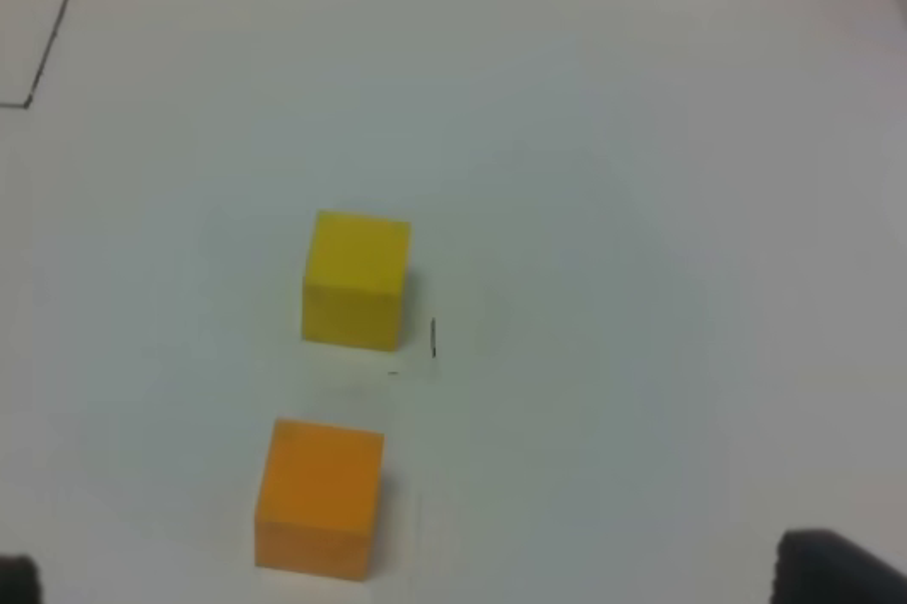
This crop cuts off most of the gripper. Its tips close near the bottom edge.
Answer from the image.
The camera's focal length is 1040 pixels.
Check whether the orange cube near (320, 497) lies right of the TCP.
no
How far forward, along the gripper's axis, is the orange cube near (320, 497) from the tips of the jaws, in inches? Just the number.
8.4
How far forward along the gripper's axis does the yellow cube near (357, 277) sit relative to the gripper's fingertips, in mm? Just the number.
301
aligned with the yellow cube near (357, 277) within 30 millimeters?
no
